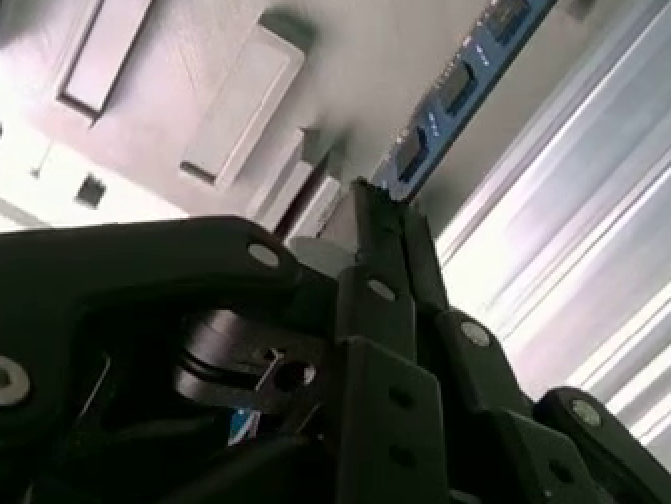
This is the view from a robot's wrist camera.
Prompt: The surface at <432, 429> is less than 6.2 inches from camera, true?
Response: yes

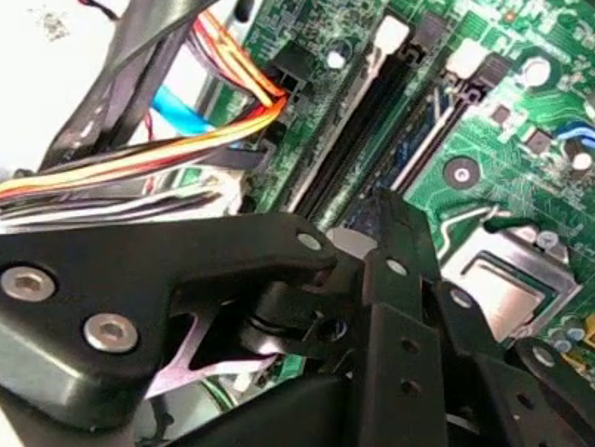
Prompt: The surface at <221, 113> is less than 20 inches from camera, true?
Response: yes

